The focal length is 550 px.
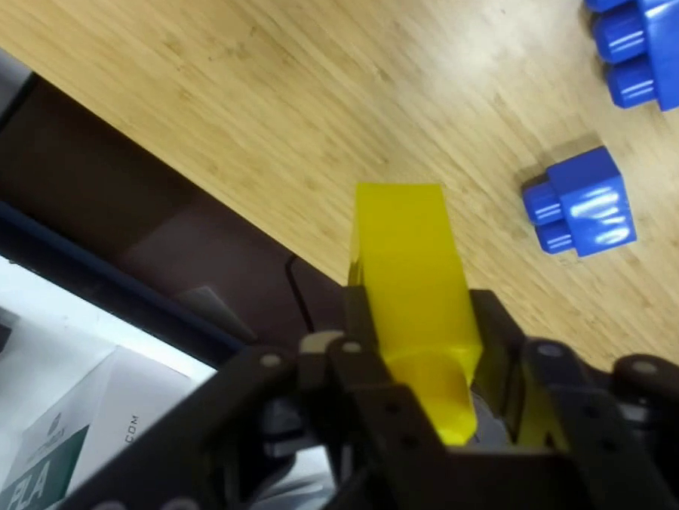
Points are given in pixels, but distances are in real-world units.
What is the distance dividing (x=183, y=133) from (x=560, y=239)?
0.861 feet

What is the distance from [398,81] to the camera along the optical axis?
0.330 m

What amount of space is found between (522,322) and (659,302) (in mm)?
111

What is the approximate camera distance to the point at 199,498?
82mm

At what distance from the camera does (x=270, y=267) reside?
2.693 feet

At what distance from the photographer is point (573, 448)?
89 mm

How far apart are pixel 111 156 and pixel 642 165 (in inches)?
22.45

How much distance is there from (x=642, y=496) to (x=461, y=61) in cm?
28.5

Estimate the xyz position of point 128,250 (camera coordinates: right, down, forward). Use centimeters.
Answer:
(-30.4, -0.7, 78.9)

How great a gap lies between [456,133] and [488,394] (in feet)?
0.783

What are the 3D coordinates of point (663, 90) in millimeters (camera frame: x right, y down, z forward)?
(169, -86, 295)

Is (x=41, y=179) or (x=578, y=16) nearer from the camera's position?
(x=578, y=16)

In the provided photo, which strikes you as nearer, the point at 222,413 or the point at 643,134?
the point at 222,413

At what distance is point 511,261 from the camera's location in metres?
0.438

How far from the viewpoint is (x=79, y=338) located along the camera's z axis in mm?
453

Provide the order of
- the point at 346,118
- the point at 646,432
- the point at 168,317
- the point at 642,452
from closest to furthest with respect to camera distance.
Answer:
the point at 642,452 < the point at 646,432 < the point at 346,118 < the point at 168,317

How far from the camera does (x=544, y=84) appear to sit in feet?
1.082

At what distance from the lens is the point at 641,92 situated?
0.988 feet

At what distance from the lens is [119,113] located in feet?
1.145

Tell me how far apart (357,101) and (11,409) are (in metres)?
0.453

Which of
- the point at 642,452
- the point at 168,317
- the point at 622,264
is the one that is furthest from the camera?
the point at 168,317

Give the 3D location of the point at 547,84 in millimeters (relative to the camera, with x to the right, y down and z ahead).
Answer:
(122, -100, 330)

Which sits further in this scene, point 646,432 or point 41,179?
point 41,179
